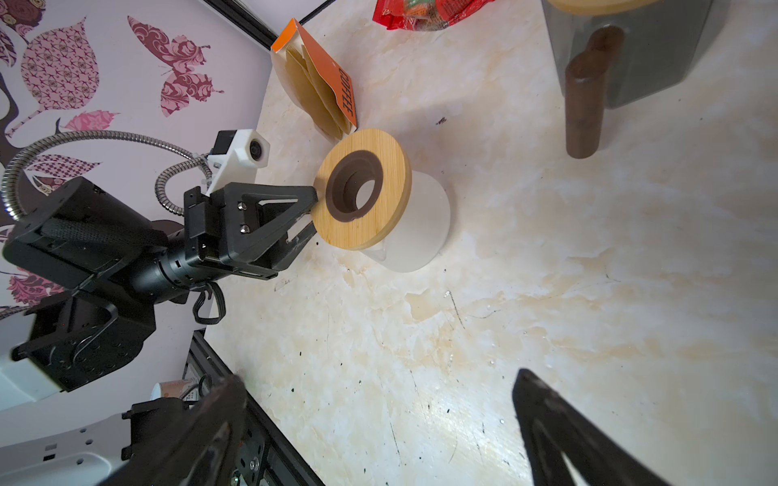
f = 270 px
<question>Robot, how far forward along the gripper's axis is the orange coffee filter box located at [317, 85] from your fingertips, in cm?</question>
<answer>36.0 centimetres</answer>
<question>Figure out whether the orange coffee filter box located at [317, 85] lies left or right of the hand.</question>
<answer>Left</answer>
